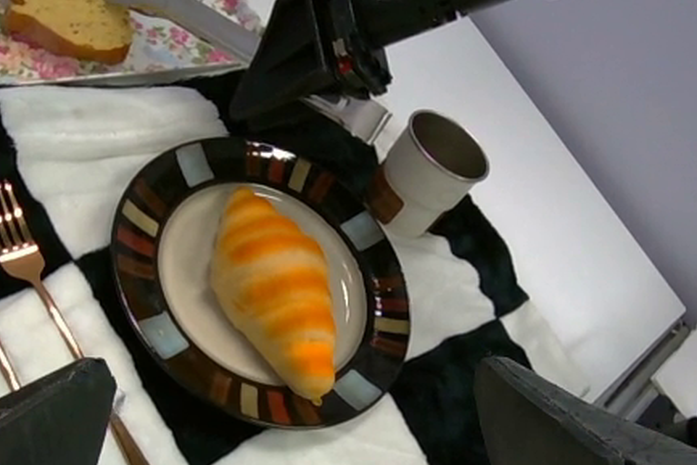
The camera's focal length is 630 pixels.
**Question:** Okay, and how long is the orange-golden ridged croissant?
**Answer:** Looks like 11.0 cm.

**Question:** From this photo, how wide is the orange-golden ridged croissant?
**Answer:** About 7.3 cm.

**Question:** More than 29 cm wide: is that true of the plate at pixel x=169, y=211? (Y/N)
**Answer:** N

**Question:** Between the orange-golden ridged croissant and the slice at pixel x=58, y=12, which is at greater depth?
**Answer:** The slice, by depth.

